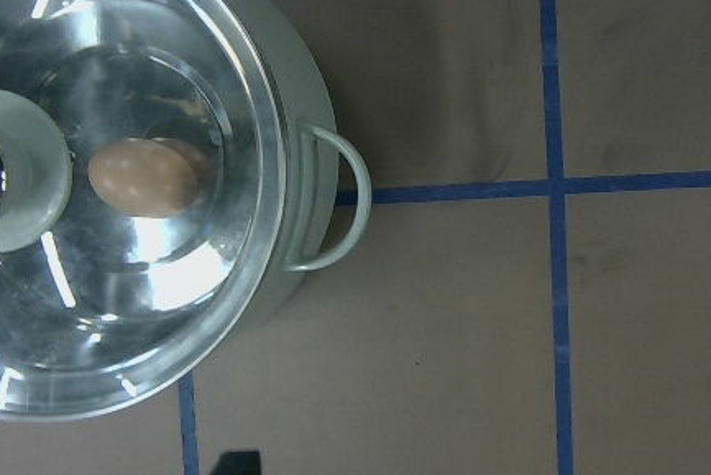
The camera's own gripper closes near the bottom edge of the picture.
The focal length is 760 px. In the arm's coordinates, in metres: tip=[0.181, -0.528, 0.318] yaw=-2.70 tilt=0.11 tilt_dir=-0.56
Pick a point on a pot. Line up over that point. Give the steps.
Pot: at (122, 155)
Spot straight below the gripper: (483, 274)
Offset right in the picture ≈ -0.187 m
Offset up in the picture ≈ 0.075 m
Picture right, in the arm's axes = (cos(yaw), sin(yaw)) = (cos(-2.70), sin(-2.70)) = (-0.904, -0.427)
Picture up, in the arm's axes = (-sin(yaw), cos(yaw)) = (0.427, -0.904)
Move = offset right · picture right + offset up · picture up = -0.187 · (-0.904, -0.427) + 0.075 · (0.427, -0.904) = (0.201, 0.012) m
New position = tip + move = (0.181, -0.528) + (0.201, 0.012) = (0.382, -0.516) m
Length of the move = √(0.201² + 0.012²) = 0.201 m
Lined up to begin with (within 0.02 m)? 0.201 ≥ 0.02, so no
